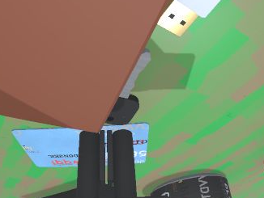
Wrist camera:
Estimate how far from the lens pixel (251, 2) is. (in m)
About 0.085m.
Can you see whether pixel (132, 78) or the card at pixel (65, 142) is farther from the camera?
The card at pixel (65, 142).
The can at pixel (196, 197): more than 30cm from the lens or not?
Nope.
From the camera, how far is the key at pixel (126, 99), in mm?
About 117mm.
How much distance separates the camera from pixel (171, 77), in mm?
About 113mm.
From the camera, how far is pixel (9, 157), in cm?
About 16.4cm.
